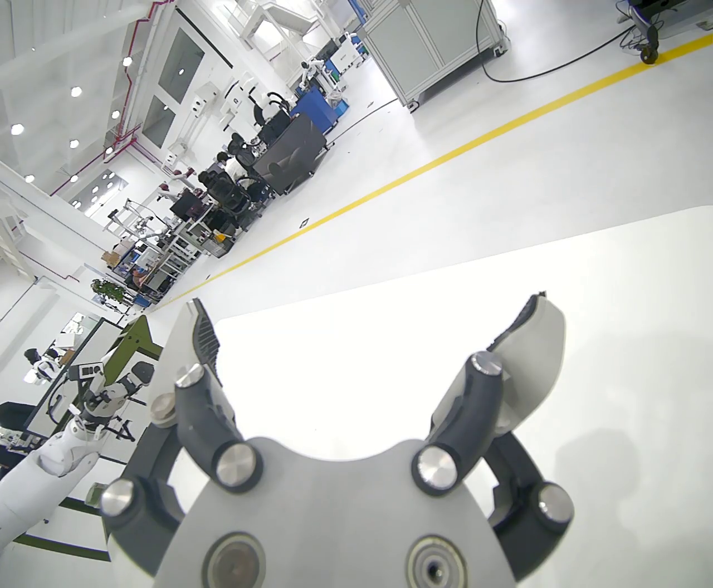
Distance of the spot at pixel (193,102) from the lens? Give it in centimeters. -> Approx. 548 centimeters.
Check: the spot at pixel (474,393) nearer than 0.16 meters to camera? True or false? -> True.
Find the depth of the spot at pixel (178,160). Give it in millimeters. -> Approx. 5995 millimeters.
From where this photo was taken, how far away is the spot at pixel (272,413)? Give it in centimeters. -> Approx. 42 centimeters.
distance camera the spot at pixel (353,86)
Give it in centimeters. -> Approx. 506 centimeters.
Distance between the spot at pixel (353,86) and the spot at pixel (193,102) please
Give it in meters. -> Approx. 3.48 meters.
